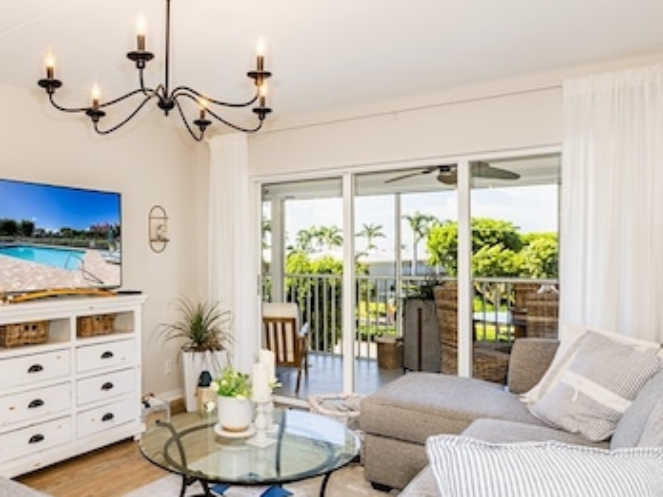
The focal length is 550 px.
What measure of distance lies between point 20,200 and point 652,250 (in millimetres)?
3616

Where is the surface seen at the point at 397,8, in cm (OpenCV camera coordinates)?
(28, -110, 263)

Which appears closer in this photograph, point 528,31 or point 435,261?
point 528,31

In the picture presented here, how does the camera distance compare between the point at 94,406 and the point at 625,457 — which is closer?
the point at 625,457

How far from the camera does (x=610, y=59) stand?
3.48 metres

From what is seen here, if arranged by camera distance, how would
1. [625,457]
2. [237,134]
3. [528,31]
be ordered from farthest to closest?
[237,134]
[528,31]
[625,457]

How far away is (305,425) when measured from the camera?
8.89 feet

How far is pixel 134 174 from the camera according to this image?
4.25 m

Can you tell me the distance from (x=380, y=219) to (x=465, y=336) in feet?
3.44

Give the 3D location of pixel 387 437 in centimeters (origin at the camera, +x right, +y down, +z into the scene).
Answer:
(27, 98, 298)

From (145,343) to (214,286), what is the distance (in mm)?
740

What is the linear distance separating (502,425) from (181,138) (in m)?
3.47

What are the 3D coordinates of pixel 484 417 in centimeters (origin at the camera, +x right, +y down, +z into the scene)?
(70, 81, 280)

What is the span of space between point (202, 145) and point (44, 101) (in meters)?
1.58

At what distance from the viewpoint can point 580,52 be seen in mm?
3338

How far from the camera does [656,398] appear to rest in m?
2.10

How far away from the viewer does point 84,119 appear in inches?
152

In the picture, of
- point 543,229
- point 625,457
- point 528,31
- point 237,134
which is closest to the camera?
point 625,457

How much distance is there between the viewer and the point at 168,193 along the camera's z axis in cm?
461

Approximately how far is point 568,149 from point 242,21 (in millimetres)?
2059

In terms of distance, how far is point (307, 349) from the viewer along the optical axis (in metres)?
4.91

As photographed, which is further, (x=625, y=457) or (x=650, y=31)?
(x=650, y=31)

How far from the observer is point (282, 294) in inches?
187
